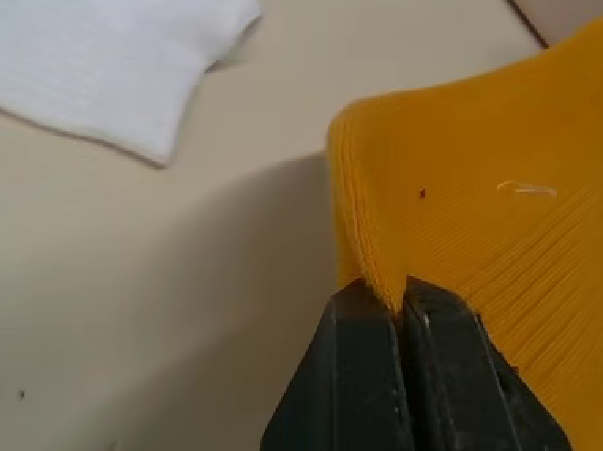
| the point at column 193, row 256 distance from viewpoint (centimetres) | 14.8 |
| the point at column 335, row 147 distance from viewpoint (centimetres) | 11.7 |
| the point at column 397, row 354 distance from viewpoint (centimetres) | 7.1 |
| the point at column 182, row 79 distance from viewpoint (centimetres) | 16.9 |
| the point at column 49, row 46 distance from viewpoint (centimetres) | 14.8 |
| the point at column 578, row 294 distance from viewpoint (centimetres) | 17.0 |
